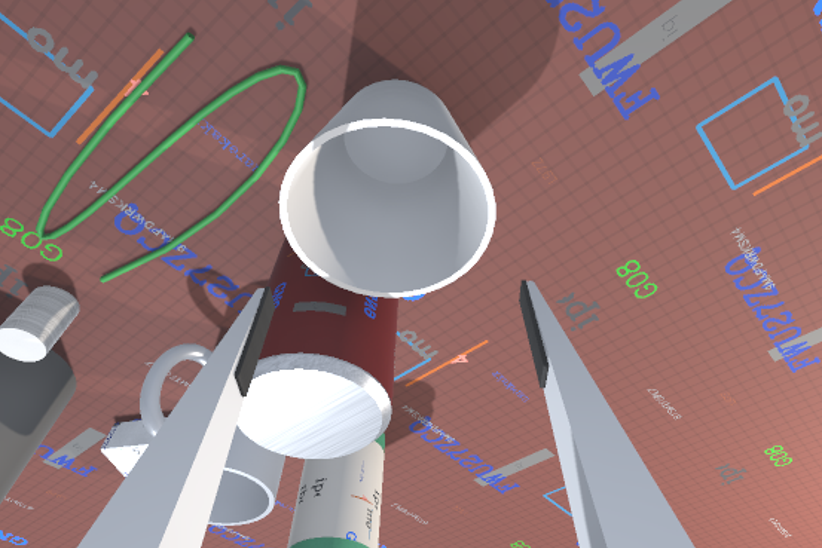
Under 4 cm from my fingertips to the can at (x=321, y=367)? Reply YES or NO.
NO
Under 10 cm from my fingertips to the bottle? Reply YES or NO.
NO
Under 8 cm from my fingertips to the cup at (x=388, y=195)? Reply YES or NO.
NO
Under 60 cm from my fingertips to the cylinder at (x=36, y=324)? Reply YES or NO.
YES
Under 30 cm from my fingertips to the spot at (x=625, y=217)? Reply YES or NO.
YES
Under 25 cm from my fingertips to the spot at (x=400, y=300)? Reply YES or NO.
YES
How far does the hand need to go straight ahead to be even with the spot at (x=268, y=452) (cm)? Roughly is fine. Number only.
4
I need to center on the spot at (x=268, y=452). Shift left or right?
left
